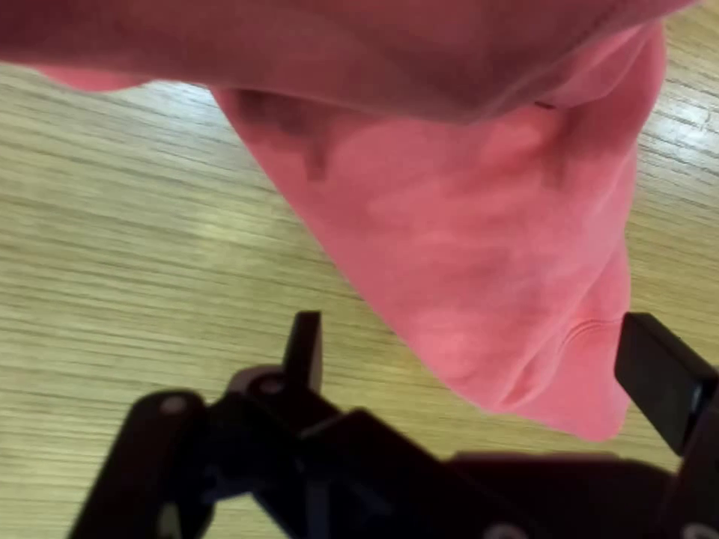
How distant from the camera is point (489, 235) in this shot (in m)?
0.238

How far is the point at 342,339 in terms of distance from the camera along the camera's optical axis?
301mm

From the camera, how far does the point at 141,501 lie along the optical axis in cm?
8.3

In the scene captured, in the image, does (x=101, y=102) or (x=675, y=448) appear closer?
(x=675, y=448)

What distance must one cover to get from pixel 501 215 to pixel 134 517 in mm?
190

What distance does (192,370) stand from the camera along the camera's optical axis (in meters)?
0.298

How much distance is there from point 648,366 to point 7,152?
0.233 m

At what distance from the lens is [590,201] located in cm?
23.5

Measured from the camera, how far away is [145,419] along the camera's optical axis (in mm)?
103

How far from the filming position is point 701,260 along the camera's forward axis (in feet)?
1.038

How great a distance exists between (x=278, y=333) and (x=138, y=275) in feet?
0.249

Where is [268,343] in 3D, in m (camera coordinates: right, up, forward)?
(-0.049, -0.040, 0.294)

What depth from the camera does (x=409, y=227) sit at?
235mm

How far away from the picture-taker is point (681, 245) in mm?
305

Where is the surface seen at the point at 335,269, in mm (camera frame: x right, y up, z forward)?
(-12, 0, 270)

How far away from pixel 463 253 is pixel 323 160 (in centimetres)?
7.3

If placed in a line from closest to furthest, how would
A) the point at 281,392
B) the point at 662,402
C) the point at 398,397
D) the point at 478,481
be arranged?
the point at 478,481
the point at 281,392
the point at 662,402
the point at 398,397

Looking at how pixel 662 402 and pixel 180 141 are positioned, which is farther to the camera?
pixel 180 141

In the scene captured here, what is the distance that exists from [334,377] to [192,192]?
0.458ft

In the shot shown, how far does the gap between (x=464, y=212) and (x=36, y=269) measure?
7.47 inches

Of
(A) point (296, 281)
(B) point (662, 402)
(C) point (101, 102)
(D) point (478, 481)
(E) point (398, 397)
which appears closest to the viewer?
(D) point (478, 481)

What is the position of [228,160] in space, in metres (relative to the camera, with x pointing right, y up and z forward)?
(-0.054, 0.045, 0.228)
